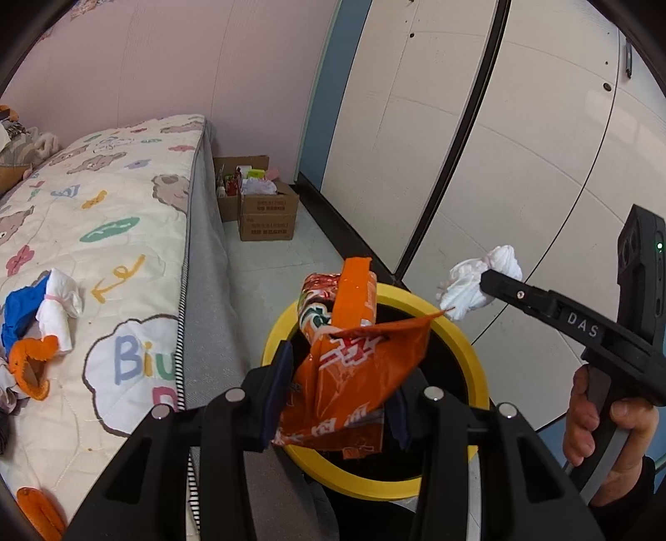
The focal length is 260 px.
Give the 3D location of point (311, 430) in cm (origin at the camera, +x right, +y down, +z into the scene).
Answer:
(-0.8, 5.3, 8.1)

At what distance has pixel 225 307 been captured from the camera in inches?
10.63

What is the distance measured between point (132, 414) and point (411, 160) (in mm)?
947

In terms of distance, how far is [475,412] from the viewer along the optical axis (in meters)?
0.07

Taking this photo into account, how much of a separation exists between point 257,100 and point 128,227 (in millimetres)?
1377

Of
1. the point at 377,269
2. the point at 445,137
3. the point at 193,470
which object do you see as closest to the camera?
the point at 193,470

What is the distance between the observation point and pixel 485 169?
22.12 inches

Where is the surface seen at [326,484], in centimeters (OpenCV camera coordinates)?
(-0.5, 16.6, 16.2)

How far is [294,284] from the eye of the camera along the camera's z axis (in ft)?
3.65

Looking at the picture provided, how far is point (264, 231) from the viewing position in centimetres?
124.9

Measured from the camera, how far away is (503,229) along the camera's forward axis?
0.56 meters

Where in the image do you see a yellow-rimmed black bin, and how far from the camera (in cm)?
[466,354], 30.4 cm

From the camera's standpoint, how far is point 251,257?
46.08 inches

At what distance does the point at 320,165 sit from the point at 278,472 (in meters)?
1.47

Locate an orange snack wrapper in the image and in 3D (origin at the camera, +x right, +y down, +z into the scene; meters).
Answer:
(354,366), at (0.007, 0.030, 0.087)

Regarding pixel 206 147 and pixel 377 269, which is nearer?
pixel 206 147

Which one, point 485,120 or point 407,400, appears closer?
point 407,400

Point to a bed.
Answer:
(104, 233)

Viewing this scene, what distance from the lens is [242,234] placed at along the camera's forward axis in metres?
1.21

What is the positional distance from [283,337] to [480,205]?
2.111ft
